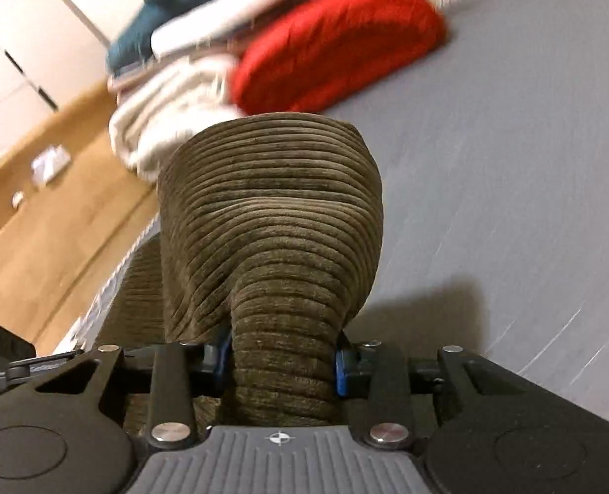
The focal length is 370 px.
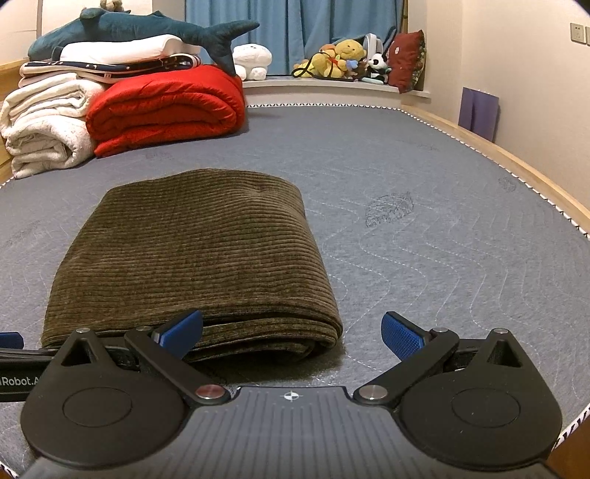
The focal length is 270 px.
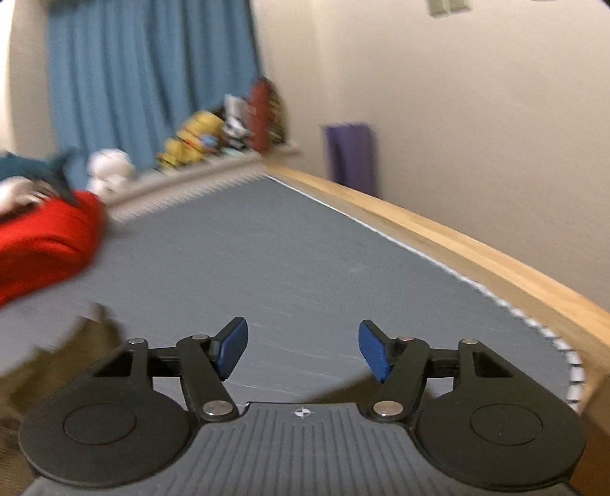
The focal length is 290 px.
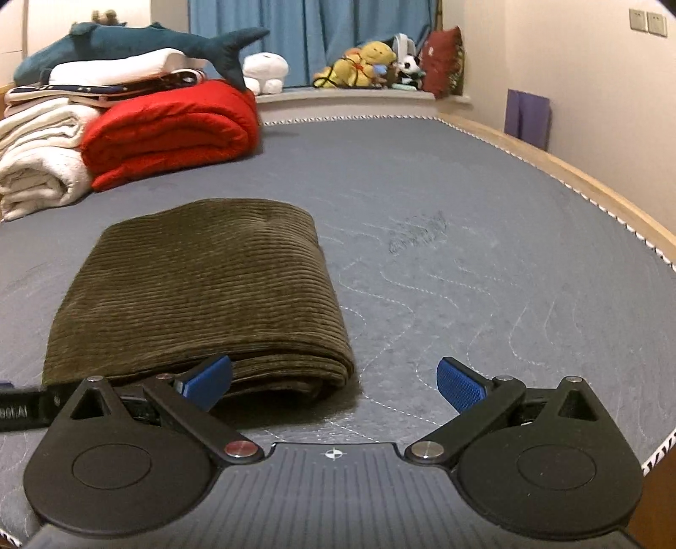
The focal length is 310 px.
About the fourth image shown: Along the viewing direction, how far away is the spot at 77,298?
About 25.0 cm.

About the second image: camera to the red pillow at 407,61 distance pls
Approximately 112.8 cm.

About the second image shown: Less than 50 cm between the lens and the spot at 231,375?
yes

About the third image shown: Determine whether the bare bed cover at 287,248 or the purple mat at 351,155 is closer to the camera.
It's the bare bed cover.

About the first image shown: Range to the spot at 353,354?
9.9 cm.

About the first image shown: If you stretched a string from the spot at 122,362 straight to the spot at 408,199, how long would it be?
About 40.3 cm.

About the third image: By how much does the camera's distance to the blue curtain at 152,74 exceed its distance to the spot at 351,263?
Depth difference is 94.8 cm.

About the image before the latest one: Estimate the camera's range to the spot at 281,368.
It's about 34.7 cm away.

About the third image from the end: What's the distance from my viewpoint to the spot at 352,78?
Roughly 133.6 cm from the viewpoint.

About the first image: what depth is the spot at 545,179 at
About 30.0 cm.

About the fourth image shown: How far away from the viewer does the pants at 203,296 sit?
Around 26.1 cm.

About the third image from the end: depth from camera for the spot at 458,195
50.2 cm, roughly.

